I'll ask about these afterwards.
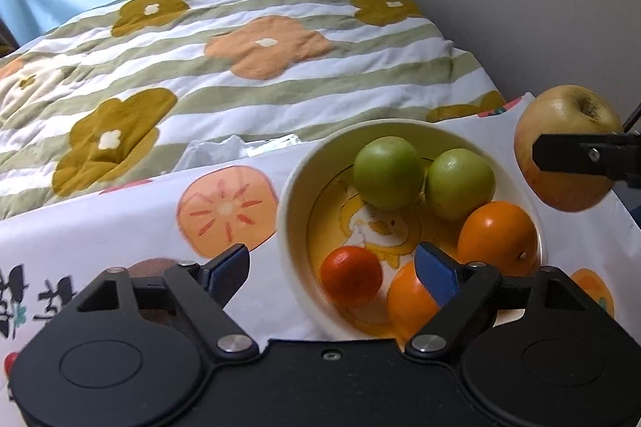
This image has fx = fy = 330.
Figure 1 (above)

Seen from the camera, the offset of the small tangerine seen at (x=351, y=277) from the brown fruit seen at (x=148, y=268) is 5 inches to the right, 0 inches down and 0 inches forward.
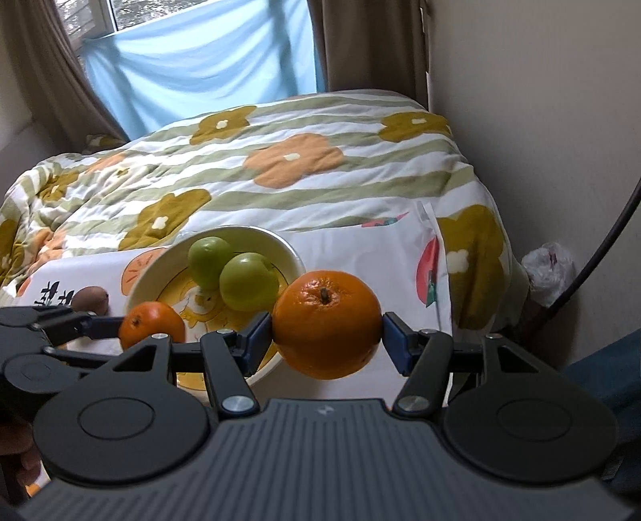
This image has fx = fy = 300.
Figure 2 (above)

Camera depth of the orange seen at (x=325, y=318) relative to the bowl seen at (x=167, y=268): closer.
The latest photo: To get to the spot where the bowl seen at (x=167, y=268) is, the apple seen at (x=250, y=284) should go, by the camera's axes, 5 inches to the left, 0 inches up and 2 inches forward.
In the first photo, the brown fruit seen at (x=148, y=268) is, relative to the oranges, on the left.
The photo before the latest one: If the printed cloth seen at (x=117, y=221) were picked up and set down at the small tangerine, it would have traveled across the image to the right.
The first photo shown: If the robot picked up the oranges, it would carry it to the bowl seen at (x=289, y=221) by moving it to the left in the frame.
